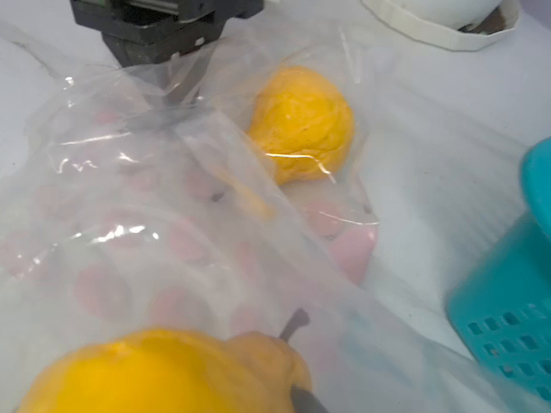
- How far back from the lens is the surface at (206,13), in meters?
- 0.179 meters
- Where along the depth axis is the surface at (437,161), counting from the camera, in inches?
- 13.5 inches
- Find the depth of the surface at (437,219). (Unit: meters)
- 0.311 meters
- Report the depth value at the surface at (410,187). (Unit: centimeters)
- 31.8 centimeters
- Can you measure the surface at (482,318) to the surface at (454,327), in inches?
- 1.0 inches
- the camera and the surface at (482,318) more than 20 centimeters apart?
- yes
